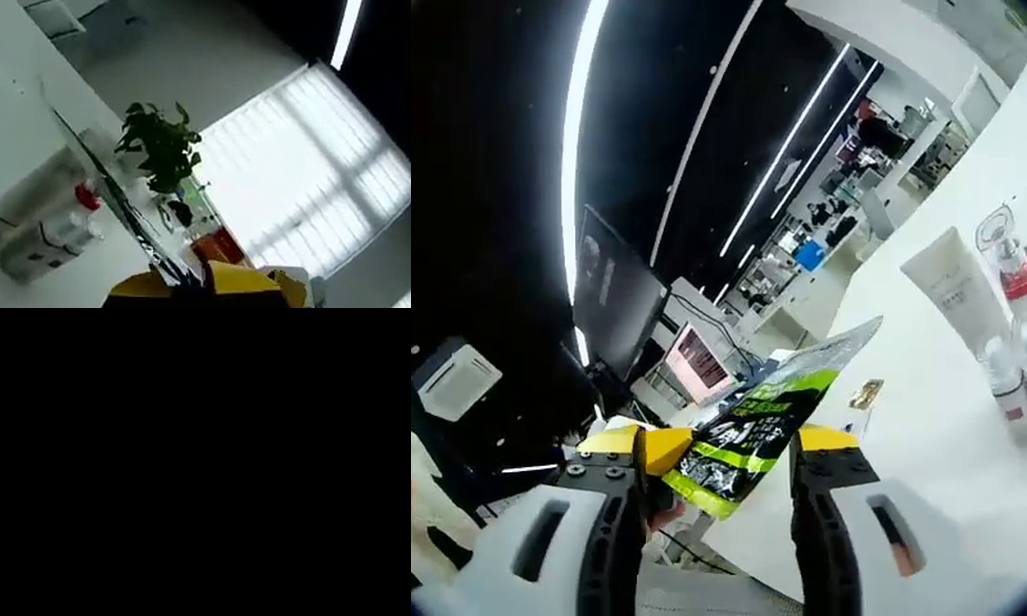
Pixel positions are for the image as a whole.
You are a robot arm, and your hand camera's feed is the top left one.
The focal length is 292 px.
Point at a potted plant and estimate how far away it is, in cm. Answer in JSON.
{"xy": [159, 145], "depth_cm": 106.1}
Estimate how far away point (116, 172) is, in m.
1.007
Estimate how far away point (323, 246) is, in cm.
221.9
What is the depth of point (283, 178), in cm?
252.8
